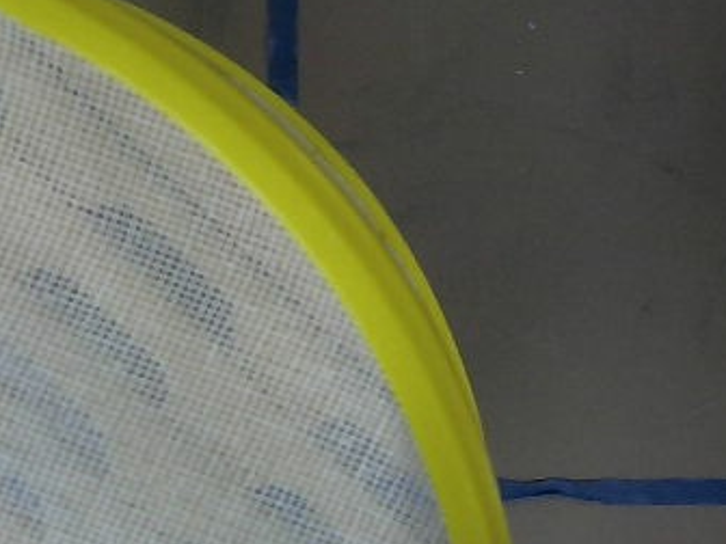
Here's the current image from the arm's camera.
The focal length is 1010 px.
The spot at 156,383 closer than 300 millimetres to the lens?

Yes

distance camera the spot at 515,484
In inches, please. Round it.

14 inches

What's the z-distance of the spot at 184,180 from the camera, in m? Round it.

0.16 metres

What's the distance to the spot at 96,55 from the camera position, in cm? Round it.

13 centimetres

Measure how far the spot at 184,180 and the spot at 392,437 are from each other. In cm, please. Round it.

5 centimetres

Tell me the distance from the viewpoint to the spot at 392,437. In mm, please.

159 millimetres

